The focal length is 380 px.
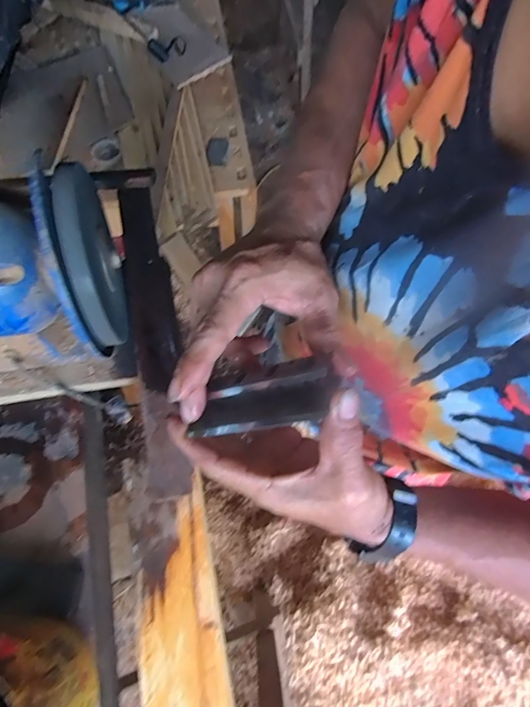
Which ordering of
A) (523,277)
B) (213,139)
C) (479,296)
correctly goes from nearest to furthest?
(523,277) → (479,296) → (213,139)

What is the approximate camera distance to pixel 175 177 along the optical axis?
1.162 metres

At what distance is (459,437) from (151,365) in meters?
0.396

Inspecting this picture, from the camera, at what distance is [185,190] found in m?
1.151

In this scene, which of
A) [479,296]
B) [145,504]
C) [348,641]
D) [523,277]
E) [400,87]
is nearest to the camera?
[523,277]

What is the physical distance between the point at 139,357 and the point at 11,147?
122.7 centimetres

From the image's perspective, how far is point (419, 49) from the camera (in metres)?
0.236

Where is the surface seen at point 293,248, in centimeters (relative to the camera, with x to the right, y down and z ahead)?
(2.0, -6.9, 28.0)

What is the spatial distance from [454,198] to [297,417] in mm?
147

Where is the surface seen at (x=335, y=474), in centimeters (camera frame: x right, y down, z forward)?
(4.4, 7.7, 22.9)

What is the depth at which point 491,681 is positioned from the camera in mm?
880

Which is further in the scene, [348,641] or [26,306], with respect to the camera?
[348,641]

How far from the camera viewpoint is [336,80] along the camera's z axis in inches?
14.17

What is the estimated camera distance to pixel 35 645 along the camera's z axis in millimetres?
321

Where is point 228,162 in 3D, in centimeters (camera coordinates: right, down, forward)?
(-11.4, -57.6, 128.6)

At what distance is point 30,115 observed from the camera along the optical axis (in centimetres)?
134.1

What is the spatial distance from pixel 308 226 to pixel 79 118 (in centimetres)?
126.4

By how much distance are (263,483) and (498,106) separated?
23.7 cm

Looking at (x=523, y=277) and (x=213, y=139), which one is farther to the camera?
(x=213, y=139)

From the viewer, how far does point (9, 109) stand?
131.3cm

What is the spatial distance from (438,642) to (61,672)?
1024 mm

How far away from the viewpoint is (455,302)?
8.62 inches

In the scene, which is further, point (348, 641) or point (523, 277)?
point (348, 641)
